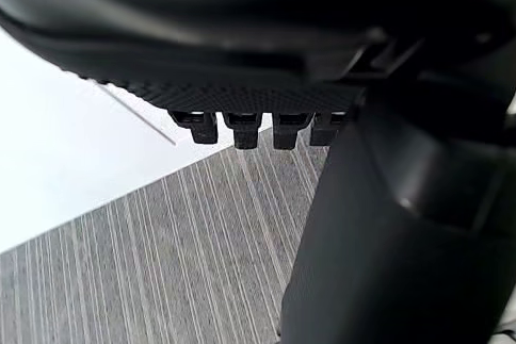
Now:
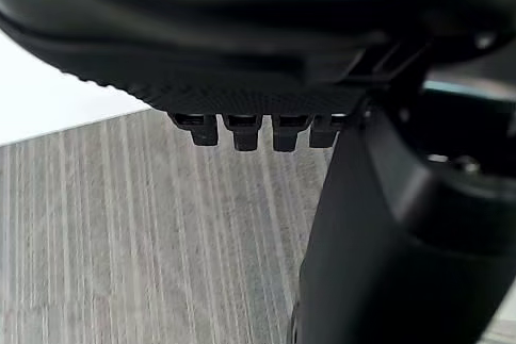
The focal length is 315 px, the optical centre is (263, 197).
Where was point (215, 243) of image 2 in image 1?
[227, 311]
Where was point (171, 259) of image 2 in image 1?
[185, 335]
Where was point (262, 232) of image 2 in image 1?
[272, 292]
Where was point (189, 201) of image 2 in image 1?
[195, 271]
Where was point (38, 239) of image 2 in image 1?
[61, 331]
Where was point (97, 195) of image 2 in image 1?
[109, 278]
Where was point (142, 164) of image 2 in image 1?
[147, 240]
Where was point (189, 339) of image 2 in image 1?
out of view
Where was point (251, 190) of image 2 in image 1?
[254, 248]
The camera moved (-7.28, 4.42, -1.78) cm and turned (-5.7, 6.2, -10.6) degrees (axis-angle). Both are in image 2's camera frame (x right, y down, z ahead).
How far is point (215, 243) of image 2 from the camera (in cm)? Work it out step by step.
Match in image 1: (227, 311)
Lens distortion: small
With the camera's turn undone = (227, 311) rotated by (5.7, -6.2, 10.6) degrees = (176, 267)
Disparity in x = 176 - 215 = -39 px
Pixels from centre = 176 - 263 = -87 px
Depth = (focal length · move right - pixels from centre · move ahead) / disparity = (315 · (-7.28) - (-87) · (-1.78)) / (-39) = (-2293.2 - 154.86) / (-39) = -2448.06 / (-39) = 62.8 cm
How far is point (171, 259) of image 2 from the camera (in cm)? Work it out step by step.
Match in image 1: (185, 335)
Lens distortion: small
With the camera's turn undone = (185, 335) rotated by (5.7, -6.2, 10.6) degrees = (130, 284)
Disparity in x = 130 - 171 = -41 px
Pixels from centre = 130 - 263 = -133 px
Depth = (focal length · move right - pixels from centre · move ahead) / disparity = (315 · (-7.28) - (-133) · (-1.78)) / (-41) = (-2293.2 - 236.74) / (-41) = -2529.94 / (-41) = 61.7 cm
